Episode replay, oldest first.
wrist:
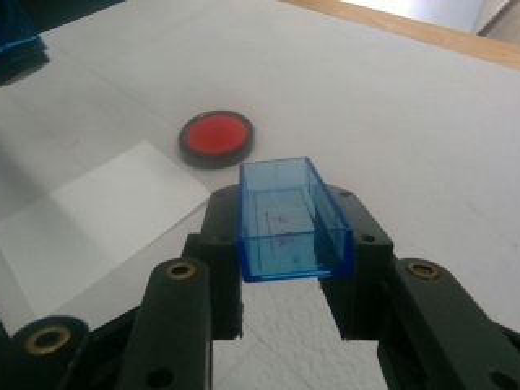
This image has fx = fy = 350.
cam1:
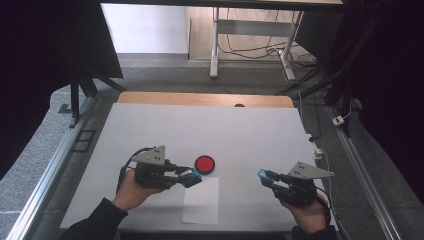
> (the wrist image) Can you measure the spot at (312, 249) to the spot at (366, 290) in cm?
About 1.4 centimetres.
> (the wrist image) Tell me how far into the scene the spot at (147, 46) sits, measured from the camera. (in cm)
About 46.6 centimetres.
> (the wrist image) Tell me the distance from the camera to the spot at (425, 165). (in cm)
About 29.4 centimetres.
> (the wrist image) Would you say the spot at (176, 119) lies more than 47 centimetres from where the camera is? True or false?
False.
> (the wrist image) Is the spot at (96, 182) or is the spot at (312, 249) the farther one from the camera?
The spot at (96, 182).
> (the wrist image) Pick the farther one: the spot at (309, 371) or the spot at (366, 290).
The spot at (309, 371).
